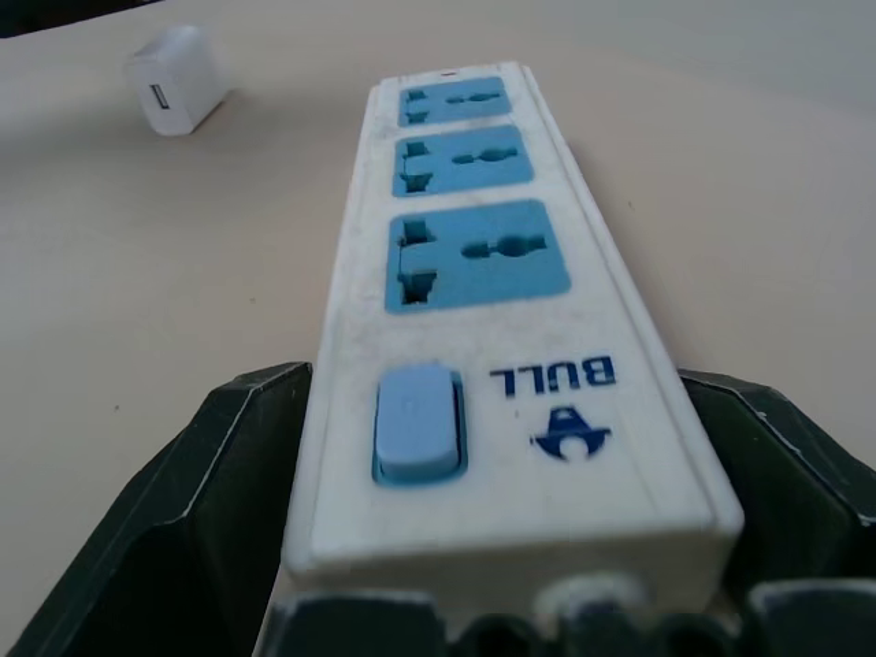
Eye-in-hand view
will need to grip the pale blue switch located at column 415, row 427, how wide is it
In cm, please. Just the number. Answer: 1.0
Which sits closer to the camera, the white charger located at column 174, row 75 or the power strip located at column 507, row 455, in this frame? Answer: power strip
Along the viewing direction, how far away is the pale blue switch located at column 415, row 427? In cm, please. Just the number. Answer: 7.0
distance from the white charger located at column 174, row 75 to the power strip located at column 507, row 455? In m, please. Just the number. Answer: 0.254
